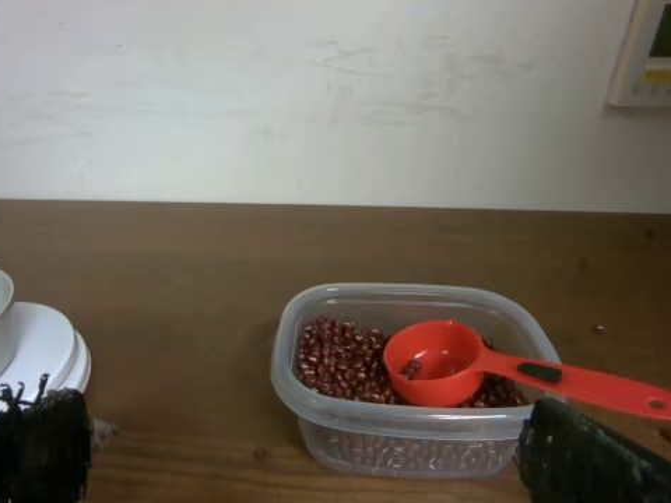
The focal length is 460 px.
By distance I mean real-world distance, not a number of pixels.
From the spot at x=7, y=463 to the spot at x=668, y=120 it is 0.713 m.
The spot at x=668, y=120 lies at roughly 0.575 m from the camera.
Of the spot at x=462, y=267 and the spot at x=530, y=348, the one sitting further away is the spot at x=462, y=267.
